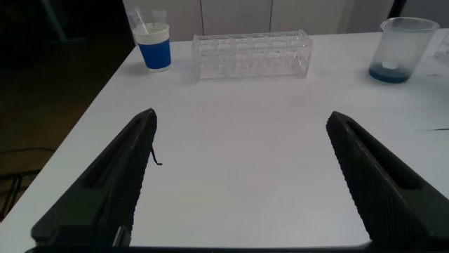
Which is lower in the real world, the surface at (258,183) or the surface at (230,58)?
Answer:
surface at (258,183)
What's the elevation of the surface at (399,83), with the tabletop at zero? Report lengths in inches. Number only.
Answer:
0.0
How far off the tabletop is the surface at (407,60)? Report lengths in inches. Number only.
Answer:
1.9
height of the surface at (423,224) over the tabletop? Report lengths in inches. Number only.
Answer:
7.3
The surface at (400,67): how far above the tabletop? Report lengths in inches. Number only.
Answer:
1.4
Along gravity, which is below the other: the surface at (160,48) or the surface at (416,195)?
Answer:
surface at (160,48)
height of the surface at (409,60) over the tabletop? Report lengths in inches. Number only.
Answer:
1.9
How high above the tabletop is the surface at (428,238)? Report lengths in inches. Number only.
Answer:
7.3
